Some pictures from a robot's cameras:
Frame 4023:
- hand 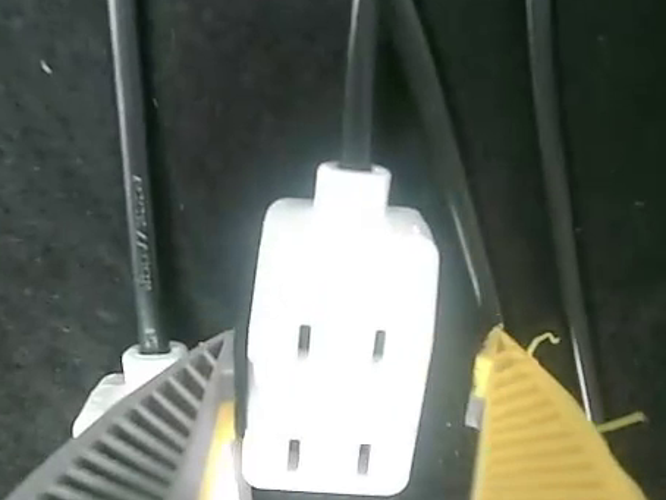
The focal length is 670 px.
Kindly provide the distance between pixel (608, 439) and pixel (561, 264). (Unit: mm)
38
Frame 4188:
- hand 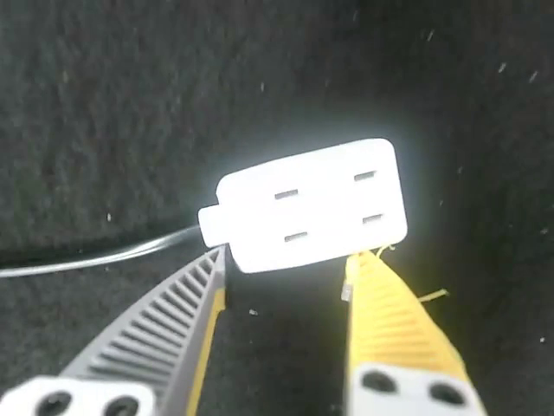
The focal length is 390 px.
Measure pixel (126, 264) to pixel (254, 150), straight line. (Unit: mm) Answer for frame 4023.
32
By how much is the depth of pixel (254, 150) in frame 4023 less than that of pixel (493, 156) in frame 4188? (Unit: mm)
25
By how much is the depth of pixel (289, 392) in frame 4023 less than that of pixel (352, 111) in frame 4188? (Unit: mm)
27
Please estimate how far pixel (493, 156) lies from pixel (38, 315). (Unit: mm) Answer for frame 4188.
162
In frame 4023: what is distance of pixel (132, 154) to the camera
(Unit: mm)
112
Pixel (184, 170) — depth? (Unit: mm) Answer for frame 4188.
128
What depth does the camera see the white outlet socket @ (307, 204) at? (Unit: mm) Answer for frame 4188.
114
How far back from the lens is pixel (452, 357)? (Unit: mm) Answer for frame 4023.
124
